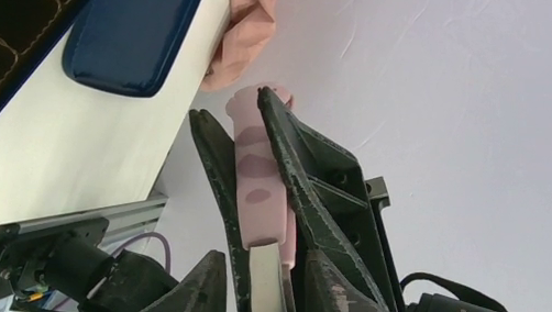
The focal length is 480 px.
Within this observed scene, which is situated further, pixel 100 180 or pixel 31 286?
pixel 100 180

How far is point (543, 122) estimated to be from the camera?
2.415 ft

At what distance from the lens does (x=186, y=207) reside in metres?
0.84

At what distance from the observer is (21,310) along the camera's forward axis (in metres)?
0.52

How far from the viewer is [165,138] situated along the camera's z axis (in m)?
0.70

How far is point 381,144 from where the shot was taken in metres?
0.78

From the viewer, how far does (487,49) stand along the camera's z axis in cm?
75.2

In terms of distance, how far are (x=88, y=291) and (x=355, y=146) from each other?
466mm

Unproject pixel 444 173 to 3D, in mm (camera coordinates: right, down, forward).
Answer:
(268, 28, 760)

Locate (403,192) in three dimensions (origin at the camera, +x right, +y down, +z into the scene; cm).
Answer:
(20.5, 6.1, 77.0)

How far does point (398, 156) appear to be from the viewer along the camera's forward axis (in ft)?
2.53

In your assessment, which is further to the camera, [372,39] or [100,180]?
[372,39]

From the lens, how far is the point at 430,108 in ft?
2.51

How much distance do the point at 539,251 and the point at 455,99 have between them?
0.27 metres

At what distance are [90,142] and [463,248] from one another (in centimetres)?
57.9

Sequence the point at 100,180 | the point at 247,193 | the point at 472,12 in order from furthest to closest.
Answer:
the point at 472,12, the point at 100,180, the point at 247,193

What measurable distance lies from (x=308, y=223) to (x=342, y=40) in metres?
0.66

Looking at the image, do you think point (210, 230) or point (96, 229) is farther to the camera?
point (210, 230)

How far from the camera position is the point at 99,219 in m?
0.60

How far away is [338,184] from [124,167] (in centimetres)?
45.7

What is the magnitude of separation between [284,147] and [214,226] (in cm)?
68.3

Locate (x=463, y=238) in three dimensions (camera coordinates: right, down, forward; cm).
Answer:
(30.0, 13.4, 75.3)

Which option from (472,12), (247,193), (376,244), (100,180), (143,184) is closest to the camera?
(247,193)
